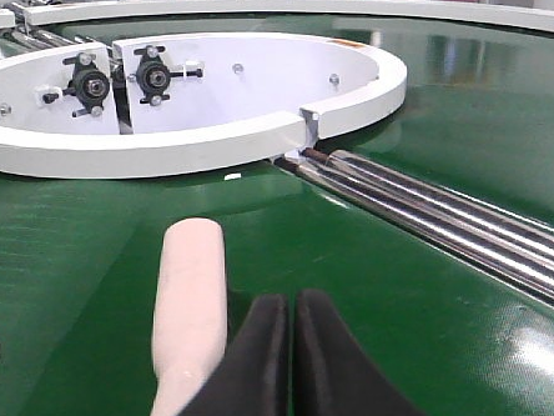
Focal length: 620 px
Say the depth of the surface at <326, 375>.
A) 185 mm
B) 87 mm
B
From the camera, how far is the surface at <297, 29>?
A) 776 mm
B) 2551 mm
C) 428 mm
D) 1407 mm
D
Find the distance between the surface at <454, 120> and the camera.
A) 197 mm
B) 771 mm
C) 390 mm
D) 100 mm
B
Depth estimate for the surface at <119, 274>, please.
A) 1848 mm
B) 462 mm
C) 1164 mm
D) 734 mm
B
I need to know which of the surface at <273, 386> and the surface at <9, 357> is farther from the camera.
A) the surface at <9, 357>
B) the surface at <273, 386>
A
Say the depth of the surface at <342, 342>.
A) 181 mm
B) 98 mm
B
